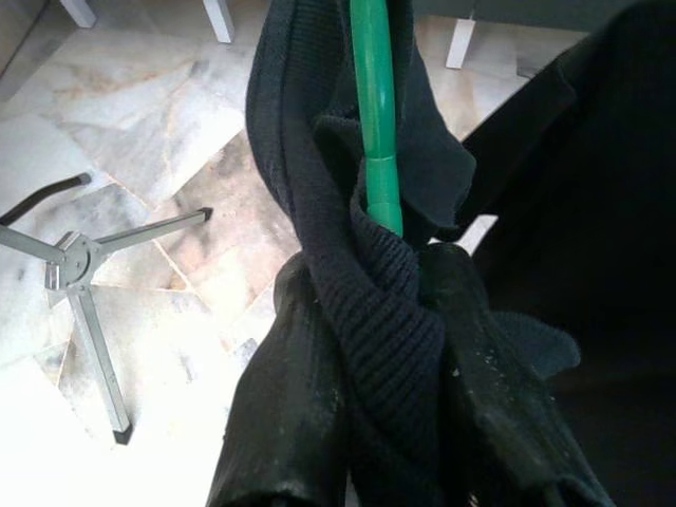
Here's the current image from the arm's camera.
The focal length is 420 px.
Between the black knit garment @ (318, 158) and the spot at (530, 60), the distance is 111.3 cm.
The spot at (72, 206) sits 93.3 cm from the camera.
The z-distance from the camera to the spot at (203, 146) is 97.2 cm.
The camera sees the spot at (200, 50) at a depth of 107.1 cm.
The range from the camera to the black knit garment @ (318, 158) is 9.2 cm.
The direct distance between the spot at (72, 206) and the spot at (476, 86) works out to 95.8 cm.
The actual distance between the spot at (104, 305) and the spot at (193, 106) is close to 50.3 cm.
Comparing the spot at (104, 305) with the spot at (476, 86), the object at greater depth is the spot at (476, 86).
